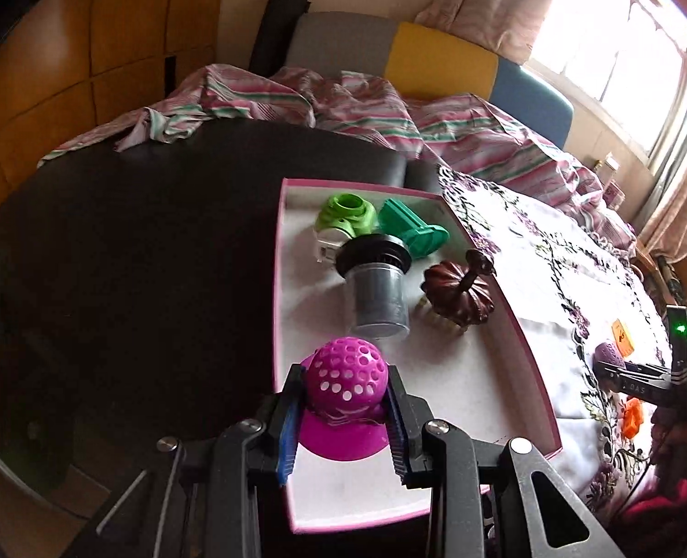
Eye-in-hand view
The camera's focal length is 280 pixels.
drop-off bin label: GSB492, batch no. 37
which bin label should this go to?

It should go to GSB492.

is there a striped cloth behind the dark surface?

Yes, a pink striped cloth is bunched up along the back.

What distance separates the magenta perforated dome seen at (347, 376) from the camera? Answer in a sentence.

The range from the camera to the magenta perforated dome seen at (347, 376) is 0.091 metres.

So how far away from us is point (250, 285) in this picture? Tell me briefly.

The depth of point (250, 285) is 0.224 metres.

Identify the one closer to the camera: point (263, 168) or point (377, 264). Answer in a sentence.

In the depth comparison of point (263, 168) and point (377, 264), the closer one is point (377, 264).

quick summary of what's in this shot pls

Black gripper jaws are around a dotted magenta object over a white, pink-rimmed tray holding green pieces, a clear container with a black top and a dark brown ribbed object, with a floral cloth, striped fabric and a bright window beyond.

Estimate depth: point (294, 270). Answer in a sentence.

Seen from the camera, point (294, 270) lies at a depth of 0.234 metres.

